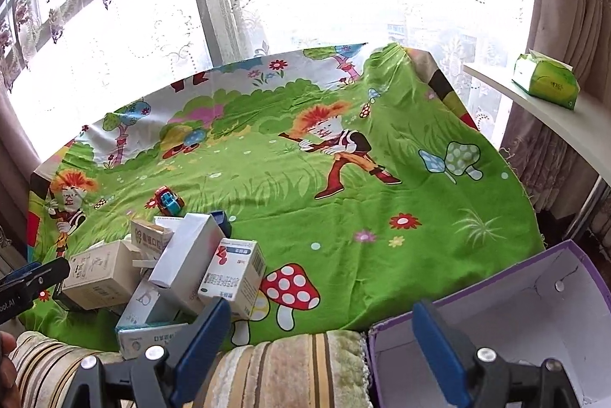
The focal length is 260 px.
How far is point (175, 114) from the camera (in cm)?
53.0
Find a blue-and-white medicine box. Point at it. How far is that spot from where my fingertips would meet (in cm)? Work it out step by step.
Where the fingertips would meet: at (324, 300), depth ≈ 12.9 cm
Blue-and-white medicine box: at (233, 276), depth ≈ 22.3 cm
Ahead = object depth - fingertip depth = 22.3 - 12.9 = 9.4 cm
Right of the fingertips ≈ -8.1 cm
Down from the fingertips ≈ 0.7 cm
Straight-line distance = √(ahead² + right² + down²) = √(9.4² + (-8.1)² + 0.7²) = 12.4 cm
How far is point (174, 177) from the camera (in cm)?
43.5
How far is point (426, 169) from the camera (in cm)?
31.4
